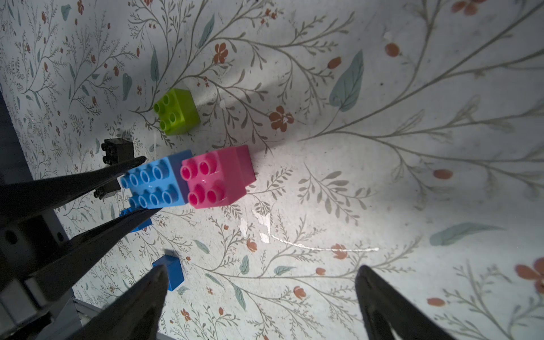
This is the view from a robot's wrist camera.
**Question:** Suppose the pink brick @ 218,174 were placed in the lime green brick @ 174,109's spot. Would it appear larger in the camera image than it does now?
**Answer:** No.

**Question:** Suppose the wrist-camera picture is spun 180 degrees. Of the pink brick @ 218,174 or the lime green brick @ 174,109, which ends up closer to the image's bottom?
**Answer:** The lime green brick.

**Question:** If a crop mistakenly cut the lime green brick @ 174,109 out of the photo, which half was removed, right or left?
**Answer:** Left.

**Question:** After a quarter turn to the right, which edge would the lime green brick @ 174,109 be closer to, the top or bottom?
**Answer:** Top.

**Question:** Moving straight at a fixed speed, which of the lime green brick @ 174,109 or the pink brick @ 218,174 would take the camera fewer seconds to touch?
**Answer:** The pink brick.

